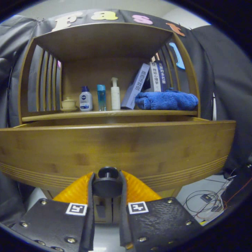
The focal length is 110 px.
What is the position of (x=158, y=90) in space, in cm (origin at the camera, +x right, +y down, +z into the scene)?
(14.6, -17.7, 46.2)

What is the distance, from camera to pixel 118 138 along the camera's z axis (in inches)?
5.44

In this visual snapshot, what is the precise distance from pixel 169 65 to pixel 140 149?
0.467 metres

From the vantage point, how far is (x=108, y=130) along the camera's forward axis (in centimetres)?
13.6

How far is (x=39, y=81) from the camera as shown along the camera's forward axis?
1.030ft

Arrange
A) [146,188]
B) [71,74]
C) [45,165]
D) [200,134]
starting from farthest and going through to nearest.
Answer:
[71,74] > [200,134] > [45,165] > [146,188]

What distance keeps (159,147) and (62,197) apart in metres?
0.132

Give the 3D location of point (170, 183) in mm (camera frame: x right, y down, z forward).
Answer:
(78, 105, 156)

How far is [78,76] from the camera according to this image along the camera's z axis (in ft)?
1.833

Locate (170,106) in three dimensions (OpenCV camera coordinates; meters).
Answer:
(0.123, -0.060, 0.291)

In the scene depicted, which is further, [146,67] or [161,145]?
[146,67]

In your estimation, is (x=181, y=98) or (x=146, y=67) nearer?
(x=181, y=98)

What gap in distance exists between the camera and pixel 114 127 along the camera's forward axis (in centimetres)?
13.6

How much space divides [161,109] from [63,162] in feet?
0.866

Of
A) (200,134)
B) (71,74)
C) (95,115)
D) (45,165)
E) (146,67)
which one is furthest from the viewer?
(71,74)

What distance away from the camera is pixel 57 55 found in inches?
16.21

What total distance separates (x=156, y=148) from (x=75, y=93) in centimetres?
58.5

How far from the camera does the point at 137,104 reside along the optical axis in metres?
0.395

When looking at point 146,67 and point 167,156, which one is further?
point 146,67

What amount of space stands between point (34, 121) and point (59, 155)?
0.775 feet

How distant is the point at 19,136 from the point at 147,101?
299mm

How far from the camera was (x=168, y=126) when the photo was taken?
146 millimetres

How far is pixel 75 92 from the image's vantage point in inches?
22.58
